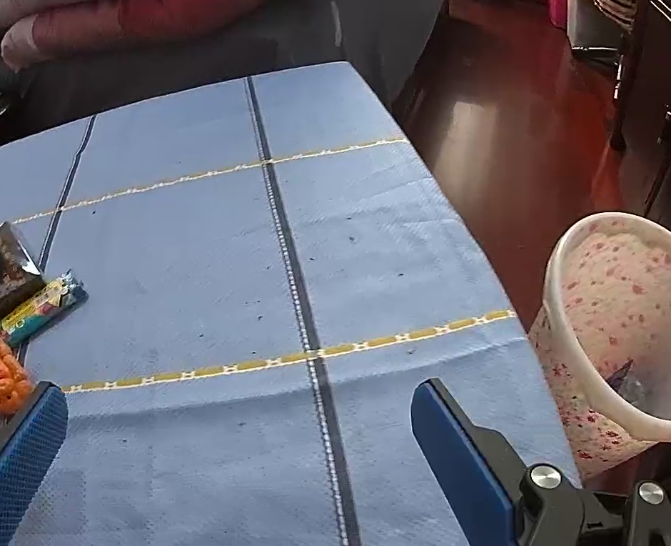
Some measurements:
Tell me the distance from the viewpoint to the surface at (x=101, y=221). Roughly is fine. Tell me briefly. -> Roughly 27 cm from the viewpoint.
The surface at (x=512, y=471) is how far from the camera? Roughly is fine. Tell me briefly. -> Estimated at 8 cm.
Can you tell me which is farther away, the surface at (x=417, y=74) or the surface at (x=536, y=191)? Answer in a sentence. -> The surface at (x=417, y=74) lies farther out.
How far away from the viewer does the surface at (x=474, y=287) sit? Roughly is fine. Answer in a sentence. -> The camera is 23 cm from the surface at (x=474, y=287).
